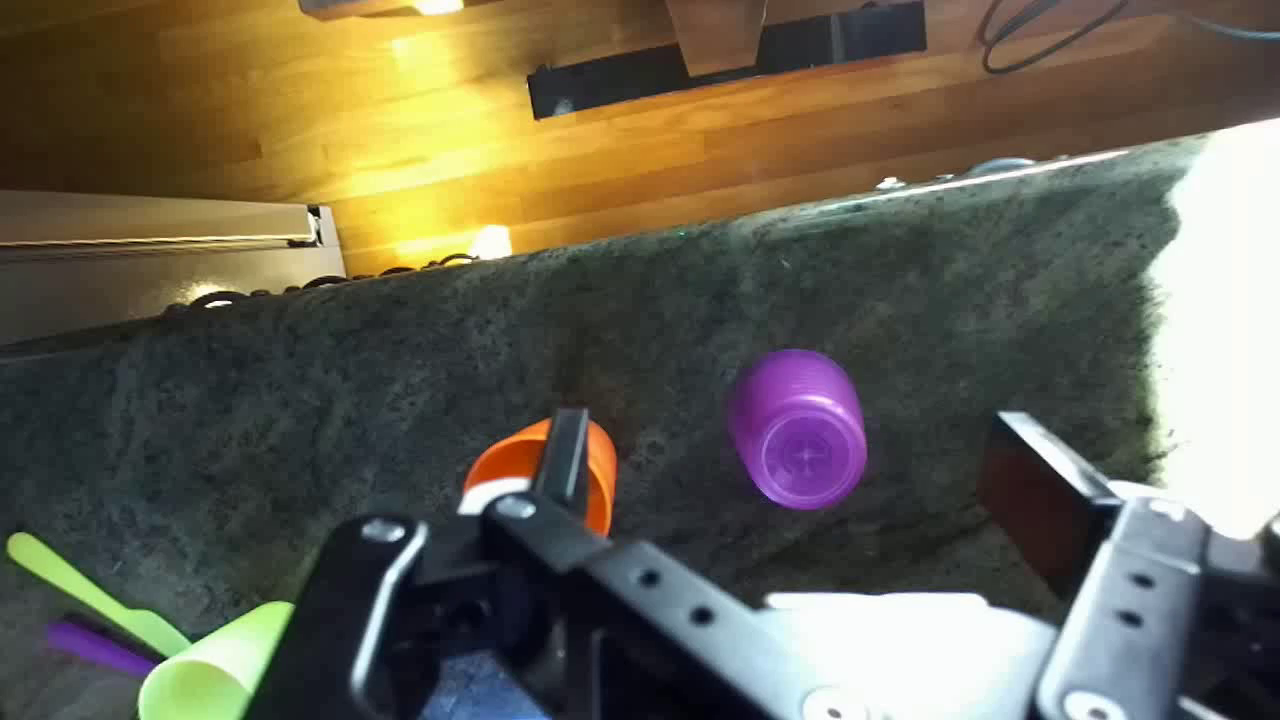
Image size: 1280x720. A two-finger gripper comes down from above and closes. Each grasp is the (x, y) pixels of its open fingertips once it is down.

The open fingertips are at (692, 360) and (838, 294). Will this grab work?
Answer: No

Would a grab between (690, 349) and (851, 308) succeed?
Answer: No

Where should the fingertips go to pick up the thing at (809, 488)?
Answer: [[723, 449], [874, 402]]

